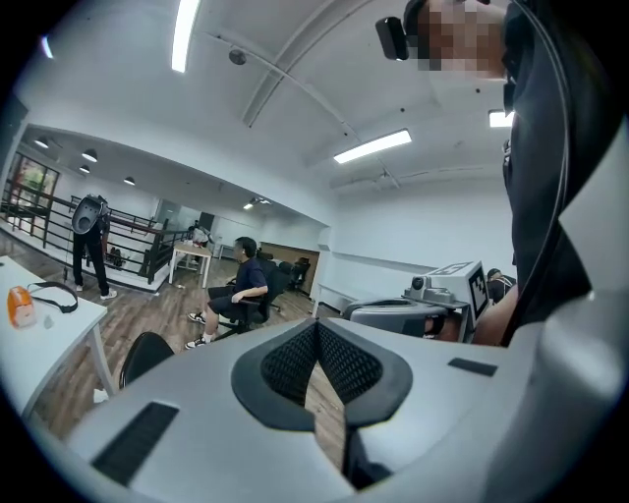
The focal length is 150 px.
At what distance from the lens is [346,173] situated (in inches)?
125.56

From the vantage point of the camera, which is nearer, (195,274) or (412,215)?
(412,215)

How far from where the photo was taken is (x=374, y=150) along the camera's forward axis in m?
1.72

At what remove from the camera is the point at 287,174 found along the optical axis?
2999mm

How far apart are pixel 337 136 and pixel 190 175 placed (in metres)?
5.63

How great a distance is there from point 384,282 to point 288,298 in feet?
7.78

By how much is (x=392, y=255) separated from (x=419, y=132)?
6.999ft

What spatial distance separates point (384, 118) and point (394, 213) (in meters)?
1.75

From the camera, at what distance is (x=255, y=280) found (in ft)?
4.71

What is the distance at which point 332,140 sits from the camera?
94.63 inches

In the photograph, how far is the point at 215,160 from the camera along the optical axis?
2.06m

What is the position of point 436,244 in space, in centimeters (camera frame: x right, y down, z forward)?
(207.1, -4.5, 205.3)

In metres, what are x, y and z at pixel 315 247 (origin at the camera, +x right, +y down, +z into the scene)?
(0.092, 0.006, 4.288)

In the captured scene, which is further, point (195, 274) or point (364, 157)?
point (195, 274)

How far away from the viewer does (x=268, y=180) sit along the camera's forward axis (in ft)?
8.99

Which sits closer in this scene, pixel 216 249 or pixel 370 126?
pixel 370 126

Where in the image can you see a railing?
[130,234]

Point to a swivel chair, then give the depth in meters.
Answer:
(279, 280), 1.835 meters

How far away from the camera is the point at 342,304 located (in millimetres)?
3377
